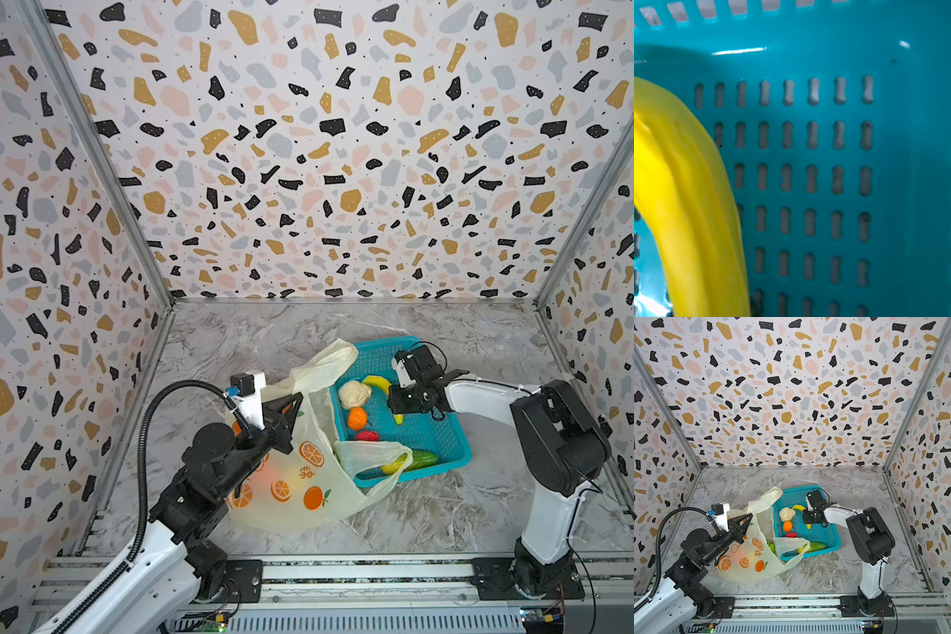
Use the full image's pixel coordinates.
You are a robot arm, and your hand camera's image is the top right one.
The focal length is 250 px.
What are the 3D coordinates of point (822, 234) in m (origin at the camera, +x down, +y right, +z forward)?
(0.027, 0.010, 0.100)

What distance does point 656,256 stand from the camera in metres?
0.096

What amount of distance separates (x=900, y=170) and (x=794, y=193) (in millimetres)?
36

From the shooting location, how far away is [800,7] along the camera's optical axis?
3.47 inches

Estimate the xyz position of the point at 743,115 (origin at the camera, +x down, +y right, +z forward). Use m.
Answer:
(-0.016, -0.020, 0.100)

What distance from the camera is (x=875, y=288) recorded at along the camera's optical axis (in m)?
0.100

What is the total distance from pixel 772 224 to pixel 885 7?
0.077 metres

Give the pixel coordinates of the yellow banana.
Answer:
[663,178]

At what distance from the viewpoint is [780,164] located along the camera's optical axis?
0.100 metres

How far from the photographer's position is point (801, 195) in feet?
0.328

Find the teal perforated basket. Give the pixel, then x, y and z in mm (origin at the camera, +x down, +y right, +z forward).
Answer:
[942,140], at (-5, 44, 96)

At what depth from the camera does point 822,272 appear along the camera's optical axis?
0.100 meters

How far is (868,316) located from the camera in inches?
3.93

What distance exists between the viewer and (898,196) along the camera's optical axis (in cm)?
10.2

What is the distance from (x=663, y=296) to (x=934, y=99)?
0.400 feet

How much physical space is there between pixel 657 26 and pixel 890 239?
0.112 m
